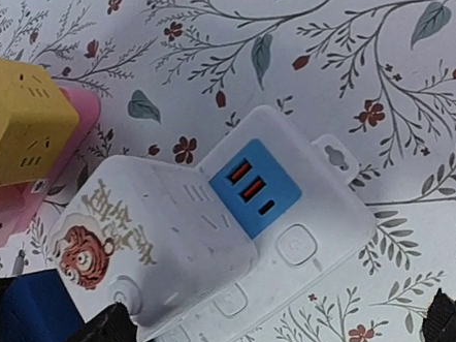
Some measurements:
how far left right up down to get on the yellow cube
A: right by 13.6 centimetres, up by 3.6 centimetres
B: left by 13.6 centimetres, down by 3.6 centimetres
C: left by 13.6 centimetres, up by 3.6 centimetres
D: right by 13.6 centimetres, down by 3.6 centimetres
C: left by 13.6 centimetres, up by 3.6 centimetres
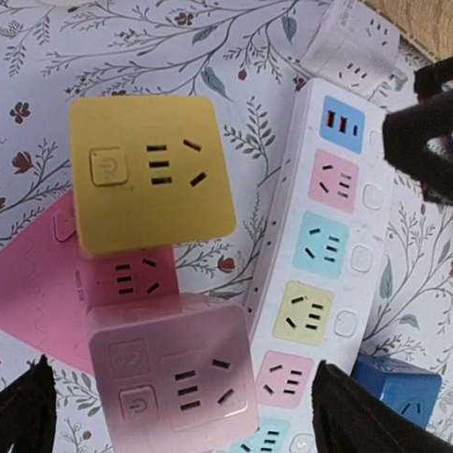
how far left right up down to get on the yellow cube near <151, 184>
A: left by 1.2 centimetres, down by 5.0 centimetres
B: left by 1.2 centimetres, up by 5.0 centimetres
B: left by 1.2 centimetres, up by 5.0 centimetres
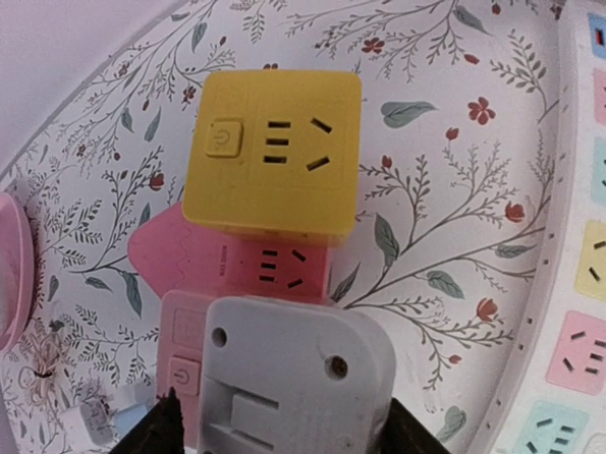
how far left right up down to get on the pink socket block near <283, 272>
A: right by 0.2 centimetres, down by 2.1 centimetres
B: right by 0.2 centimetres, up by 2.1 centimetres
B: right by 0.2 centimetres, up by 2.1 centimetres
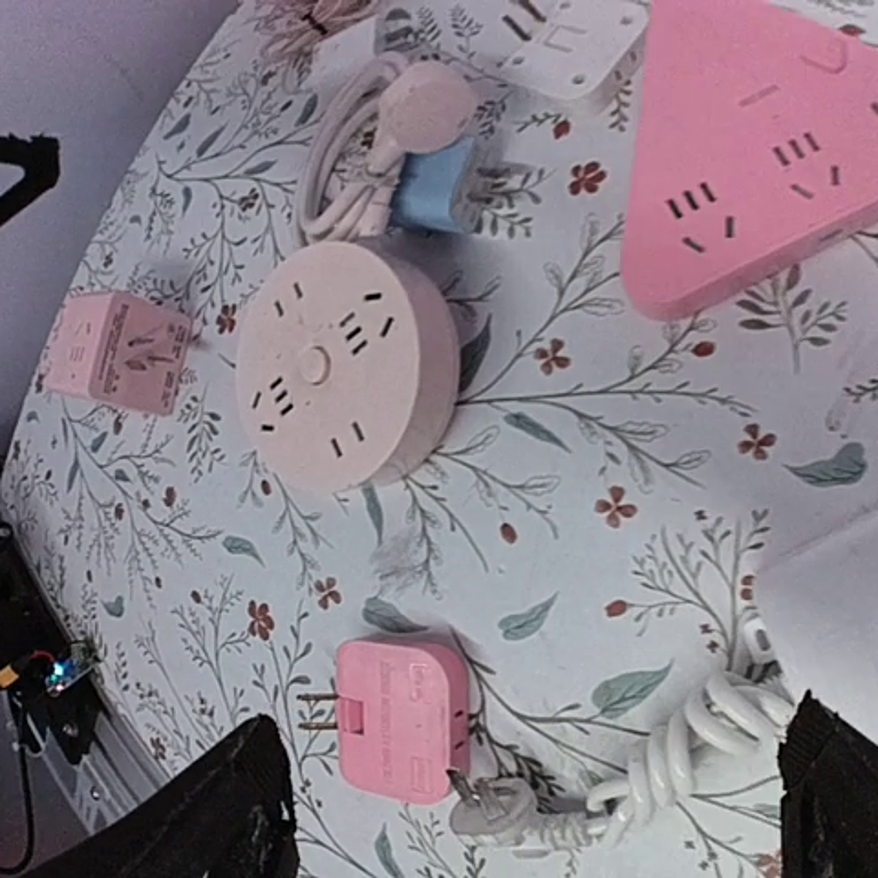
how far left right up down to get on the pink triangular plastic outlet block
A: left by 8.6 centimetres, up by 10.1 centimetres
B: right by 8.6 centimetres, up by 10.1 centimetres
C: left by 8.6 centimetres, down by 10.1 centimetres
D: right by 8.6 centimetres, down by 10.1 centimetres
B: right by 8.6 centimetres, up by 10.1 centimetres
